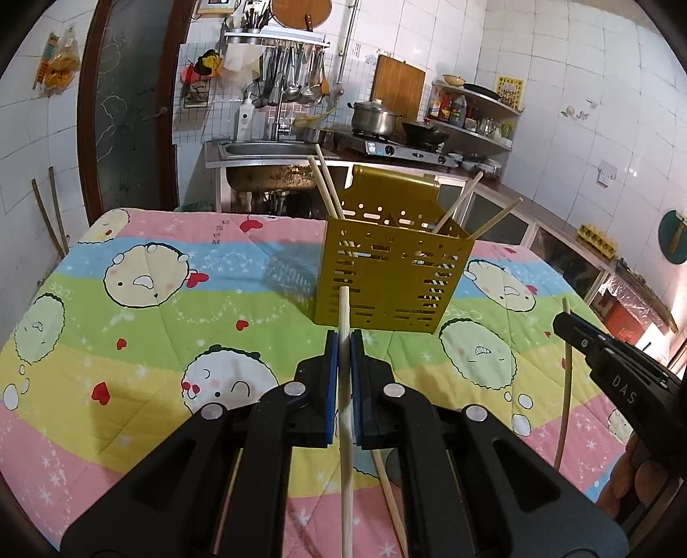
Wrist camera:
Question: Find which of the surface at (481,420) and the surface at (560,265) lies farther from the camera.
Answer: the surface at (560,265)

Question: From the camera, how far is the surface at (525,227) in inches?
Answer: 49.2 inches

Question: Estimate the camera's range to the surface at (179,137). Measure in inches.
Answer: 43.5 inches

Question: Distance from camera to the surface at (485,341) minus distance to the surface at (524,416): what is it in inches?
Answer: 3.5 inches

Question: Please determine how far apart the surface at (524,416) and the surface at (560,265) are. Measure in inches.
Answer: 62.4 inches

Question: Tell me how far into the scene the surface at (302,208) sits, measured from the camera. Measure in inches.
Answer: 59.4 inches

